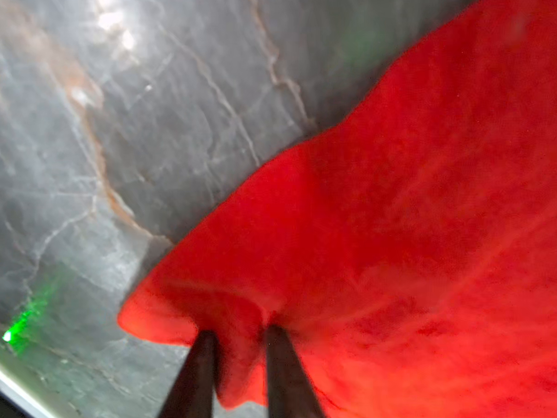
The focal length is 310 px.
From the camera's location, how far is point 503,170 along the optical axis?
69 millimetres

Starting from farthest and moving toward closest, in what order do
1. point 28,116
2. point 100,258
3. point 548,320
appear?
1. point 548,320
2. point 100,258
3. point 28,116

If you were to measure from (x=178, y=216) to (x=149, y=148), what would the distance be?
17 millimetres

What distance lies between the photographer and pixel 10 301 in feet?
0.265

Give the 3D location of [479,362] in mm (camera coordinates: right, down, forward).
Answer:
(61, 44, 110)

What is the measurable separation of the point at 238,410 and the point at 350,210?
3.78 inches

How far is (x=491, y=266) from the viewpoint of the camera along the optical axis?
0.280 feet

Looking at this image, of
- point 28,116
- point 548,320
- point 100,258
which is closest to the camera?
point 28,116

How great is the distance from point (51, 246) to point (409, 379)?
11.4 cm

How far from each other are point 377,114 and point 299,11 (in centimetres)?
2.3

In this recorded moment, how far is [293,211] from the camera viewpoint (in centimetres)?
7.0

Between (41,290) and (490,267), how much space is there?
0.117 metres

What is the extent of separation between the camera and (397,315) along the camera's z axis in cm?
9.3

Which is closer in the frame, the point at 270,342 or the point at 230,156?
the point at 230,156

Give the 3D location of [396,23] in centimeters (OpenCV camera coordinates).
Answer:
(2.0, -2.9, 5.2)

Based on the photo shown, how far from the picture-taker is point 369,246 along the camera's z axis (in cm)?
7.7

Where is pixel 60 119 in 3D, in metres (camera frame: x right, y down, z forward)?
(-0.042, -0.016, 0.054)

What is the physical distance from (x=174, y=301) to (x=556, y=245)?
9.5cm

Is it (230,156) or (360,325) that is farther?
(360,325)

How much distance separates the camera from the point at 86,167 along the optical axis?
0.060 metres

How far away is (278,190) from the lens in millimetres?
68

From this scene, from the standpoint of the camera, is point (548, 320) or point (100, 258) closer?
point (100, 258)

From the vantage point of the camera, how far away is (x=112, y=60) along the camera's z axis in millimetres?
49
